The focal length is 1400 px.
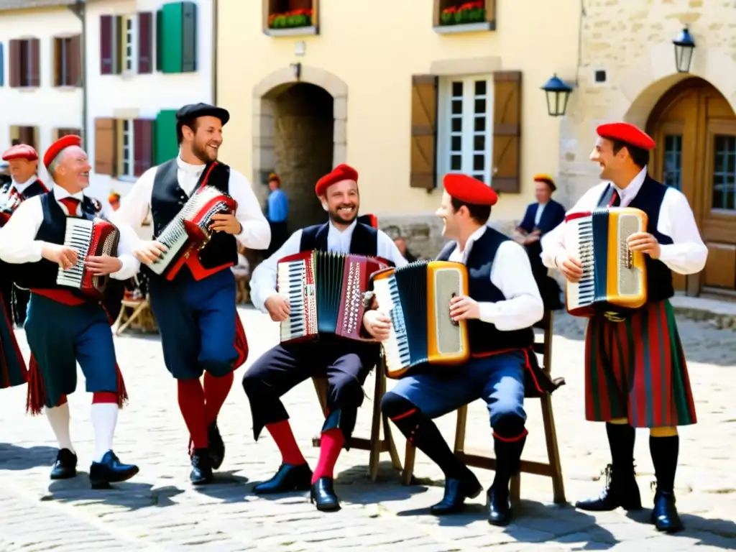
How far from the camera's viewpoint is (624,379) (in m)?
5.83

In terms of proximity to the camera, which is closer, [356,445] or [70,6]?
[356,445]

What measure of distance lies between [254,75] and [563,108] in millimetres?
6526

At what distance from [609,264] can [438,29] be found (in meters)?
12.4

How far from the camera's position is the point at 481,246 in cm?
592

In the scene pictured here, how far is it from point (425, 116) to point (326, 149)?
446 centimetres

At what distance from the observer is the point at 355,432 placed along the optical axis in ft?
25.5

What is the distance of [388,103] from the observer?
735 inches

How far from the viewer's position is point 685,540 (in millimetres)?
5402

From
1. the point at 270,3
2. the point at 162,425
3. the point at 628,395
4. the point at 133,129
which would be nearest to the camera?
the point at 628,395

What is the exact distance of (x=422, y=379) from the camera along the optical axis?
5965 millimetres

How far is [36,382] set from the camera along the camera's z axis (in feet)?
22.1

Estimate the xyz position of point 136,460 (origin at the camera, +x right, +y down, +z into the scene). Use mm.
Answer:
(-1168, 932, 7070)

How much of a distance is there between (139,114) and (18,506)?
18.5 metres

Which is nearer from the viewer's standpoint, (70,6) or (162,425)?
(162,425)

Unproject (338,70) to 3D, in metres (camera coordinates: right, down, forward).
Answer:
(-0.41, -2.87, 19.47)

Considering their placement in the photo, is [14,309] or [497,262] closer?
[497,262]

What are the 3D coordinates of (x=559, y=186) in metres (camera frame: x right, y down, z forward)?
(2.21, -1.03, 16.11)

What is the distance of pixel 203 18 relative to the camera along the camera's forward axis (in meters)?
21.9

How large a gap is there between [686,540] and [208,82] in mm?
17497

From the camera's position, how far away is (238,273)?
624 inches

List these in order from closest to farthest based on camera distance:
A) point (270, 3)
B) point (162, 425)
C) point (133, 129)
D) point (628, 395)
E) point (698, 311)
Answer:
point (628, 395) → point (162, 425) → point (698, 311) → point (270, 3) → point (133, 129)

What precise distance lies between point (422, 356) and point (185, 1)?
56.5ft
